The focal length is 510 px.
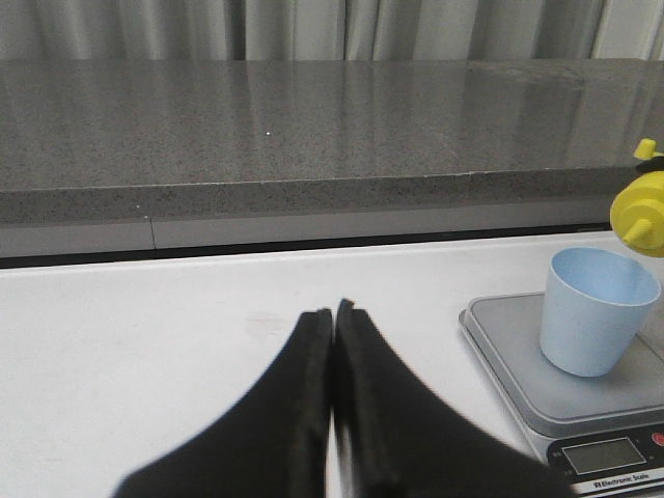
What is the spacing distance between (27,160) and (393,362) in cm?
62.7

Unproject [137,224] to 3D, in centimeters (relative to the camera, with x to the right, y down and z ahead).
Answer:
(-21.8, -0.2, 56.9)

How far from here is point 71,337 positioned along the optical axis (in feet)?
1.569

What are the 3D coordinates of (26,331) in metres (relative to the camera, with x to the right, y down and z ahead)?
(-0.289, 0.100, 0.484)

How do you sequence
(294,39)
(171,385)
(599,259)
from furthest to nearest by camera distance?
(294,39), (171,385), (599,259)

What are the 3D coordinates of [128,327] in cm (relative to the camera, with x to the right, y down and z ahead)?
(-19.7, 9.8, 49.4)

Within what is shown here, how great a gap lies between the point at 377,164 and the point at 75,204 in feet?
1.106

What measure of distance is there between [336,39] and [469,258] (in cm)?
67.5

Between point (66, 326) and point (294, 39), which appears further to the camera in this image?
point (294, 39)

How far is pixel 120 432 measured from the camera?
1.288 ft

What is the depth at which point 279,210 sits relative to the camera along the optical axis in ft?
1.910

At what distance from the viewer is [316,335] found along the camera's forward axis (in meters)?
0.111

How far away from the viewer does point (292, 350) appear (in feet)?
0.336

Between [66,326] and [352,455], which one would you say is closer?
[352,455]

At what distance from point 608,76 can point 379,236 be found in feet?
2.407

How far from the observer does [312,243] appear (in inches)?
24.56

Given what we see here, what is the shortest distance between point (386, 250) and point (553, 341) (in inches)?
10.08

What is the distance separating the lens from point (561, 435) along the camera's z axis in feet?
1.218

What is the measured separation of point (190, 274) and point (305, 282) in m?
0.130

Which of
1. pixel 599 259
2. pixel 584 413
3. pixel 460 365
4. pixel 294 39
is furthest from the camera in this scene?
pixel 294 39

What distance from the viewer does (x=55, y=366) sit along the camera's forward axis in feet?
1.467

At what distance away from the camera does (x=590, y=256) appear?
0.407 m

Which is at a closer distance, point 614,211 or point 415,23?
point 614,211
